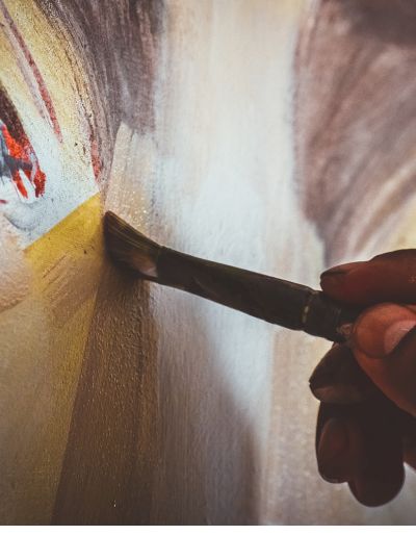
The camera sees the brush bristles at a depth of 276 millimeters.
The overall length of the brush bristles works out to 24 millimeters.
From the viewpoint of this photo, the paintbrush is 271 millimeters away.
